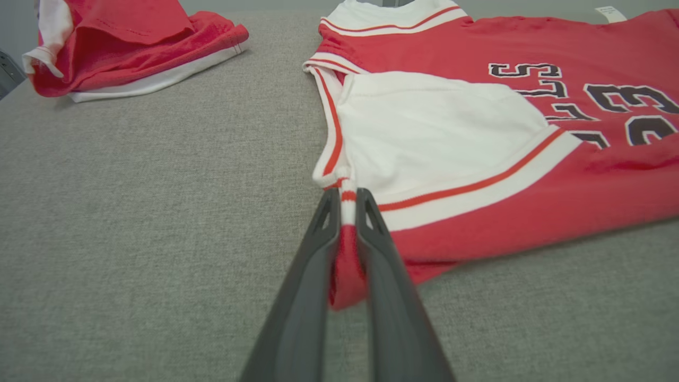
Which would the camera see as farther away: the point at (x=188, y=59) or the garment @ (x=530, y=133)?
The point at (x=188, y=59)

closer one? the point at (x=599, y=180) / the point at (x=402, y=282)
The point at (x=402, y=282)

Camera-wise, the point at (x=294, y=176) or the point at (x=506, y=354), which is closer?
The point at (x=506, y=354)

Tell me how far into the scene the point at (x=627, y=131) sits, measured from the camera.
0.171 meters

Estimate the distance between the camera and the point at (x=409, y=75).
0.188 meters

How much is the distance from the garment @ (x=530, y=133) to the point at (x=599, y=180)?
0.044 meters

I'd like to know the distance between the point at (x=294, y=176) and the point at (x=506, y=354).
0.135 meters

